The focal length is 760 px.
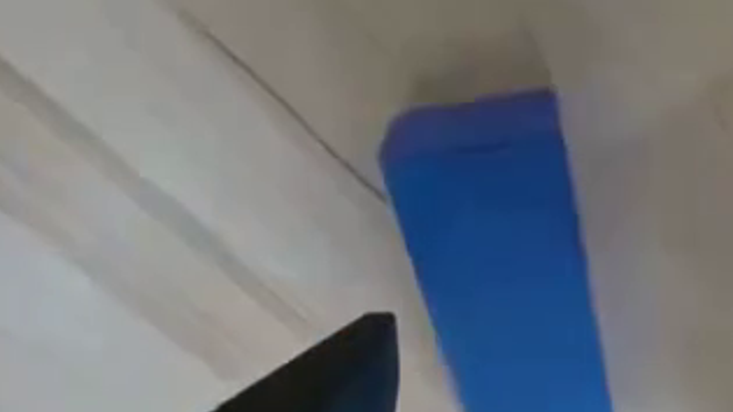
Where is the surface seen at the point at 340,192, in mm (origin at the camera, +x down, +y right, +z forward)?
(-2, -4, 128)

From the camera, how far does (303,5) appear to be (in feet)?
0.37

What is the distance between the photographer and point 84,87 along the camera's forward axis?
12.8 cm

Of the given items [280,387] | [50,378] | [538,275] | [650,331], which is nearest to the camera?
[280,387]

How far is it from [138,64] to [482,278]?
6.3cm

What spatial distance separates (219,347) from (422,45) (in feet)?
0.24

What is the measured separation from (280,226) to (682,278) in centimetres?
7.0

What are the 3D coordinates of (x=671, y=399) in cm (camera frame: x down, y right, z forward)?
(3.7, 5.9, 13.6)

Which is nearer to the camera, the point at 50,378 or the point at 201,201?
the point at 201,201

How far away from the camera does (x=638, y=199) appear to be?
0.12 meters

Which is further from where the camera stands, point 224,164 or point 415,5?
point 224,164

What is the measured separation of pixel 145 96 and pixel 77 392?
0.07 m

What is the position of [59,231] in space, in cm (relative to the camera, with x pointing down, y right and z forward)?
(0.5, -5.3, 14.4)

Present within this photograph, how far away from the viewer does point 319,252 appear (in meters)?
0.14

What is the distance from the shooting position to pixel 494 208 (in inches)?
4.00

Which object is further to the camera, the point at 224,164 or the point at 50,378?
the point at 50,378

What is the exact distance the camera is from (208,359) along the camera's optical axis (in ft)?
0.50

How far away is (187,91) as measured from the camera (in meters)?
0.12

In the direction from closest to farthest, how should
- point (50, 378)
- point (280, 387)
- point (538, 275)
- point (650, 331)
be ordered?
1. point (280, 387)
2. point (538, 275)
3. point (650, 331)
4. point (50, 378)

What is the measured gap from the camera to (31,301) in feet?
0.51

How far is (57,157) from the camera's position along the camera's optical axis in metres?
0.14

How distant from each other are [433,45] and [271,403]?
0.06 meters

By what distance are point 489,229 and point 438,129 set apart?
16 millimetres
